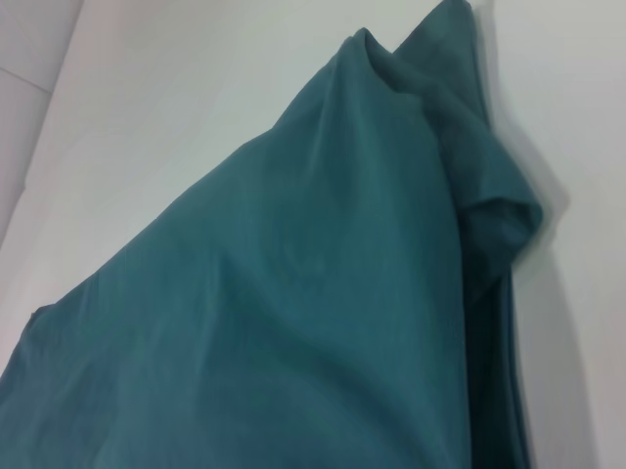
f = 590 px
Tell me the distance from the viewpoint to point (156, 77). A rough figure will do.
0.64 meters
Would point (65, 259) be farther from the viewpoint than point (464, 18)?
yes
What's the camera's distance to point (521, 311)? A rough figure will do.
0.23 meters
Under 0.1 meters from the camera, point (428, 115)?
no
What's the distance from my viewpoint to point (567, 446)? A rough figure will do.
0.20 meters
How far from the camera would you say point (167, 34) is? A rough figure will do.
0.67 meters
